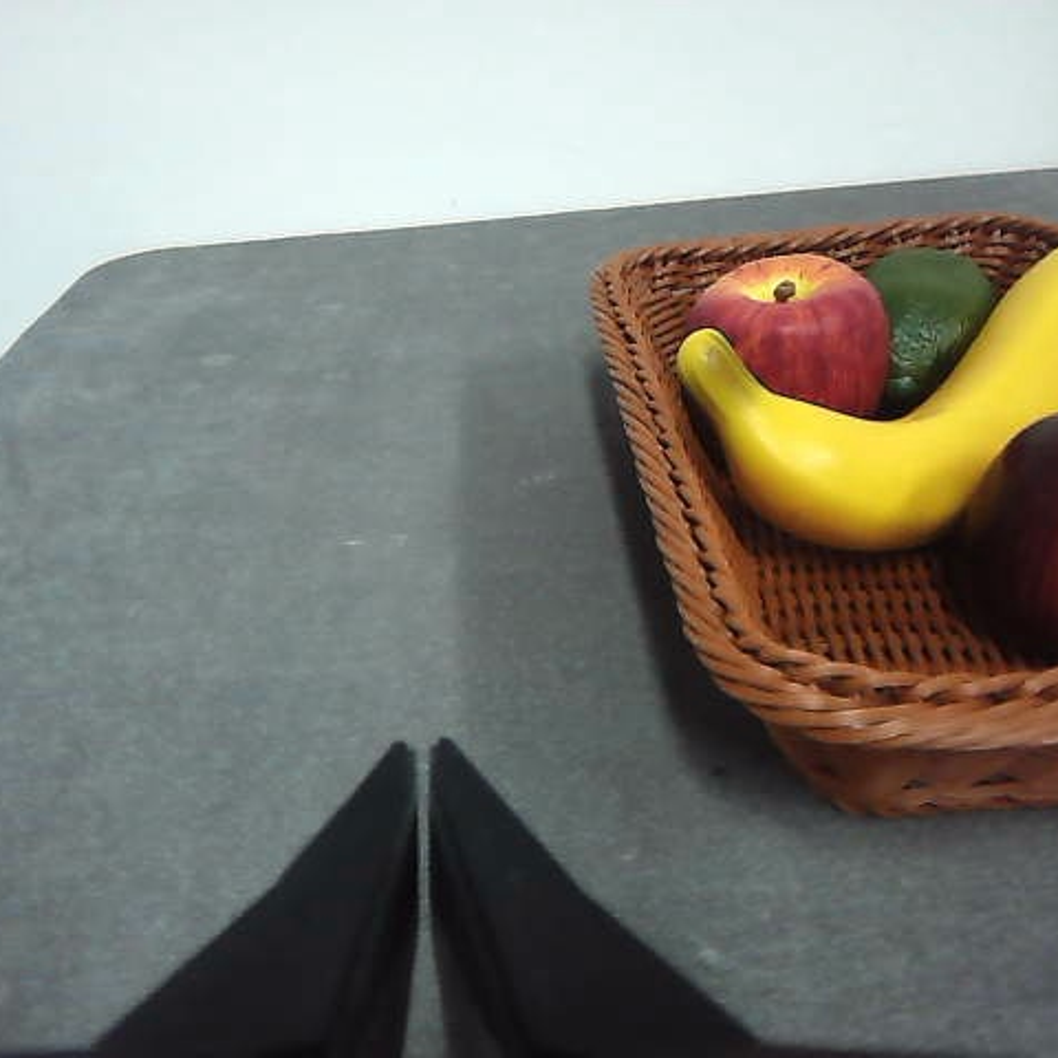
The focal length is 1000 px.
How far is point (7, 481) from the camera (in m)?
0.438
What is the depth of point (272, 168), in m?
0.678
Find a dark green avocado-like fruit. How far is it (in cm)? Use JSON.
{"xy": [931, 316], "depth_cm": 36.2}
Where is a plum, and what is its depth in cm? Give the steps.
Pixel: (1052, 532)
Endpoints: (1038, 422), (1038, 653)
Apparent size = 653 - 422 = 231 px
Real size ~ 6.3 cm
Distance from the camera = focal length * real size / apparent size = 1000 * 6.3 / 231 = 27.3 cm
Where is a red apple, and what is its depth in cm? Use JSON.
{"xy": [794, 329], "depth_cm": 32.5}
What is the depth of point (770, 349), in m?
0.326
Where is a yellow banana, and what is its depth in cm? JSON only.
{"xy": [904, 430], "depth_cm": 30.0}
